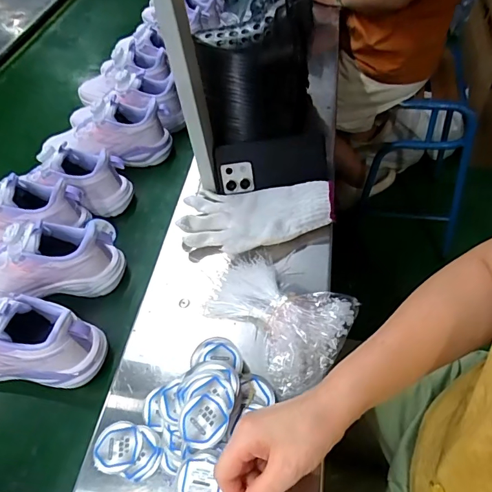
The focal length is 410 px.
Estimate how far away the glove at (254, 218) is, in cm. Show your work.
Opposite edges: (176, 225), (331, 211)
Real size parallel to the image plane ≈ 21.6 cm
Size in pixels = √((331 − 176)² + (225 − 211)²) = 156 px
Distance from the camera = focal length × real size / size in pixels = 410 × 21.6 / 156 = 56.8 cm
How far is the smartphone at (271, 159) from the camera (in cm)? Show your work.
Opposite edges: (216, 172), (327, 154)
Real size parallel to the image plane ≈ 17.1 cm
Size in pixels = √((327 − 216)² + (172 − 154)²) = 112 px
Distance from the camera = focal length × real size / size in pixels = 410 × 17.1 / 112 = 62.6 cm
